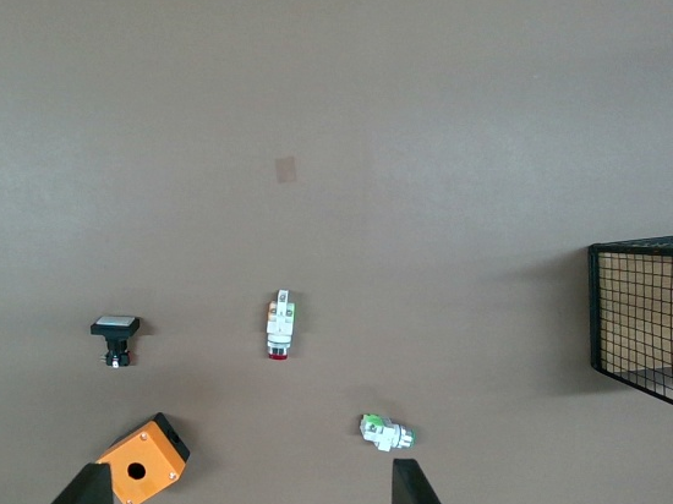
Should the hand be moved left or right to match up with the orange block at pixel x=147, y=461?
left

Please estimate how far the orange block at pixel x=147, y=461 lies ahead of the gripper tips along its pointing axis. Round it.
38 centimeters

